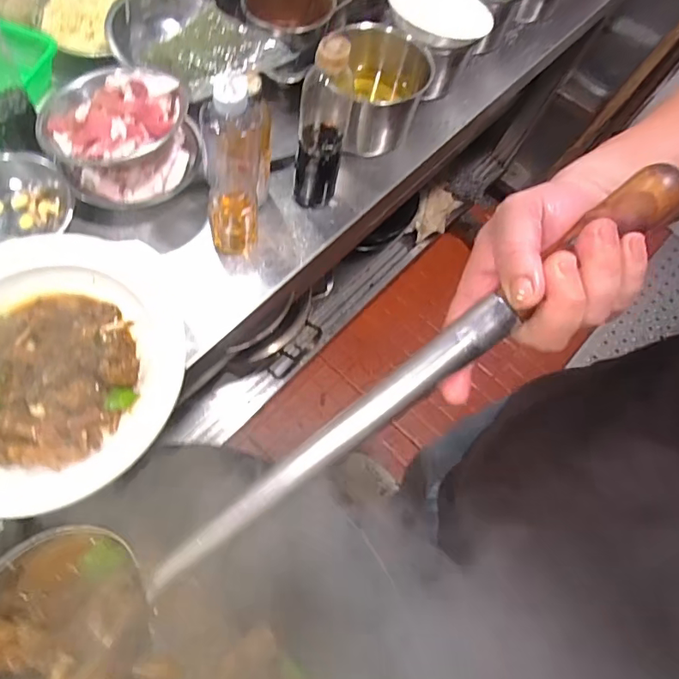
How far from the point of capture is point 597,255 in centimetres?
28.6

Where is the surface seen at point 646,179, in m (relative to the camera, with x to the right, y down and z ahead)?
(0.161, -0.086, 0.299)

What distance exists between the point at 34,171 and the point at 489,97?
27.89 inches

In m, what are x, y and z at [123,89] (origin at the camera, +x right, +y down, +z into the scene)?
(-0.260, -0.301, 0.580)

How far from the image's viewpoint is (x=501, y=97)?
88.9 centimetres

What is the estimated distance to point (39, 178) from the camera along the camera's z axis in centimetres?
62.3

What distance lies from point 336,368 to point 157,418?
0.977m

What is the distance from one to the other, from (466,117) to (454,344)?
0.664 meters

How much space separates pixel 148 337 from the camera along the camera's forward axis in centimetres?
58.9

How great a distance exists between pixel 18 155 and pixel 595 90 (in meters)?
1.506

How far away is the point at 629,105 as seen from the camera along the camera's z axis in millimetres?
1387

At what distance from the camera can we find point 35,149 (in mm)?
610

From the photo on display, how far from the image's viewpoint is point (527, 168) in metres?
1.821

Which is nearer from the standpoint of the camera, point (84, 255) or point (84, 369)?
point (84, 369)

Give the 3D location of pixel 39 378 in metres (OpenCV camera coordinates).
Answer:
(-0.312, 0.041, 0.511)

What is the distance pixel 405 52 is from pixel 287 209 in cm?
27.2

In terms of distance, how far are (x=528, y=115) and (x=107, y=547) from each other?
1.577m

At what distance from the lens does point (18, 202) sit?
0.627m

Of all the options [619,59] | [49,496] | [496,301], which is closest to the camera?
[496,301]

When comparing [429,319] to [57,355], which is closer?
[57,355]

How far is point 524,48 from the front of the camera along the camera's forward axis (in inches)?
36.27

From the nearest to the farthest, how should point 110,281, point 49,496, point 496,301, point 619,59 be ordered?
point 496,301, point 49,496, point 110,281, point 619,59

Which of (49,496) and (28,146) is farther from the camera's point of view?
(28,146)
